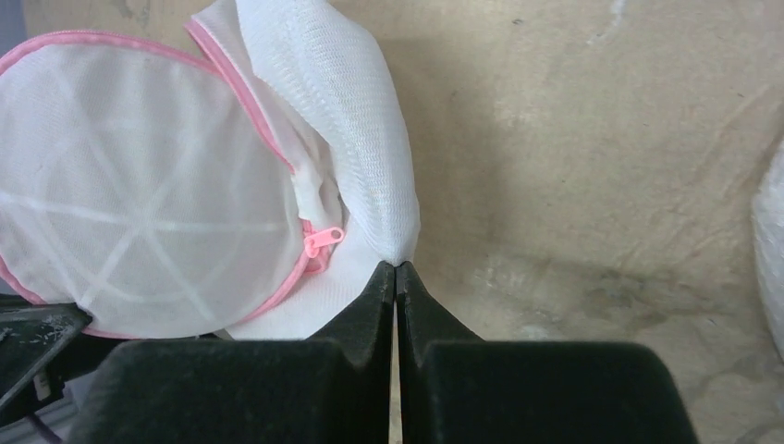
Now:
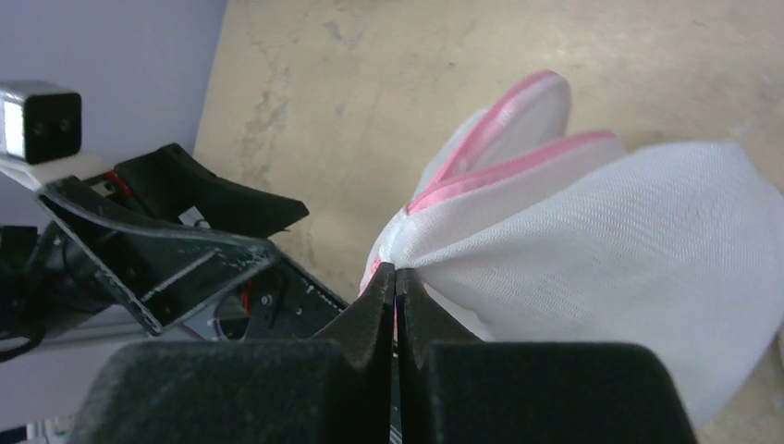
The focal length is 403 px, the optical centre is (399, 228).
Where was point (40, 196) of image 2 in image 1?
moved
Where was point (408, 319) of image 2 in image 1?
on the gripper
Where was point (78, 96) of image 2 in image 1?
out of view
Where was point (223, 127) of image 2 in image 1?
hidden
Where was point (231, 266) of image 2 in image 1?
moved
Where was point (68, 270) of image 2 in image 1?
out of view
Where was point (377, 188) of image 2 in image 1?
hidden
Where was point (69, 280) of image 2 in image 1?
out of view
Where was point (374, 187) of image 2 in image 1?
hidden
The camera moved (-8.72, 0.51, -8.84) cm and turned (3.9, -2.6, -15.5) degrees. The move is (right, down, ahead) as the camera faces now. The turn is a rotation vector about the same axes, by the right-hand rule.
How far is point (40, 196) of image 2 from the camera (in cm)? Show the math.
Match in image 1: it moved, so can't triangulate
Depth ≈ 20.3 cm
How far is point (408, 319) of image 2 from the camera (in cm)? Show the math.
Match in image 1: it moves with the camera, so can't triangulate
Depth ≈ 9.0 cm
